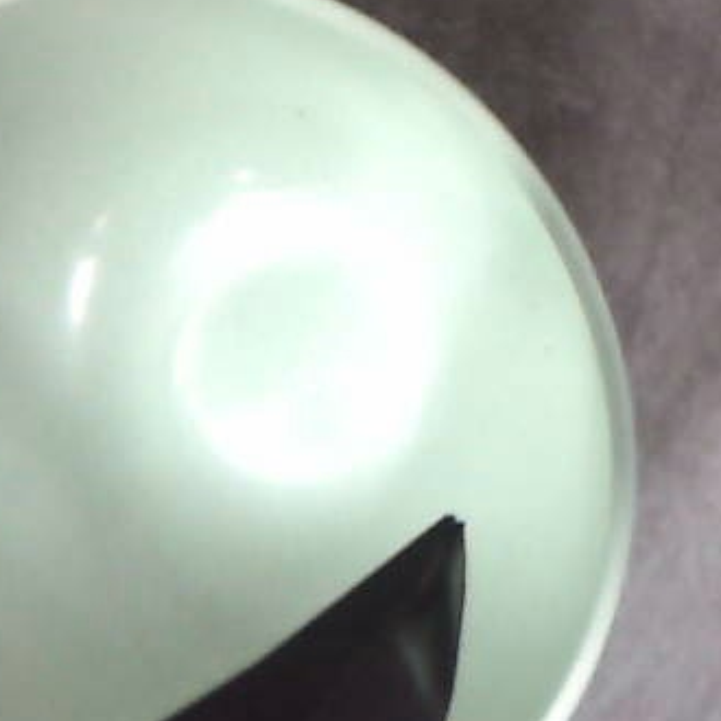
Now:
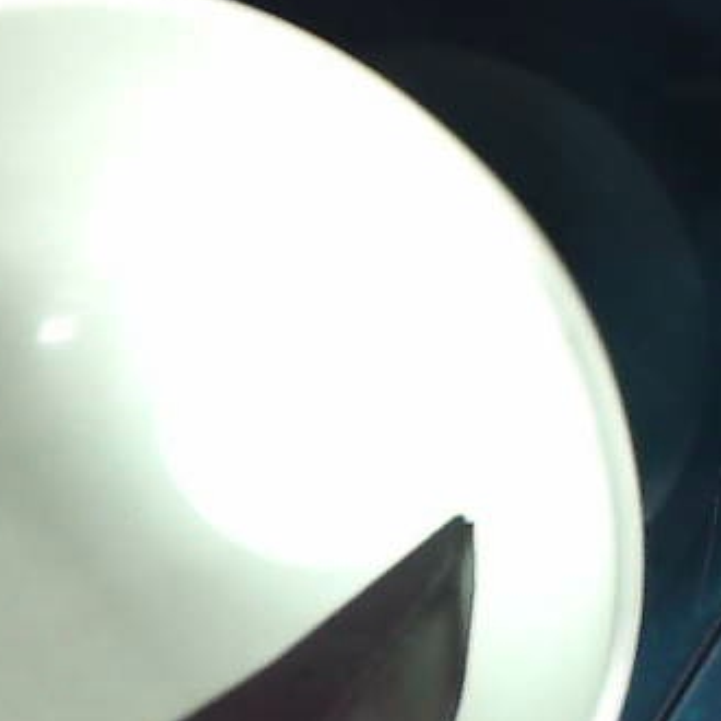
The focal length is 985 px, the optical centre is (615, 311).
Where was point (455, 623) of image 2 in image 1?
on the gripper
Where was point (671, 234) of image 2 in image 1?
out of view
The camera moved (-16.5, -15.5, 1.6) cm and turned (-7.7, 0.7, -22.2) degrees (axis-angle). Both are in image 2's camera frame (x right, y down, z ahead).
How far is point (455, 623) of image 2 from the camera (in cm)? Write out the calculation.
Same point in image 1: it moves with the camera, so can't triangulate
Depth: about 11.0 cm
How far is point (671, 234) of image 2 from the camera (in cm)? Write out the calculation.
Same point in image 1: out of view, so can't triangulate
Depth: about 16.2 cm
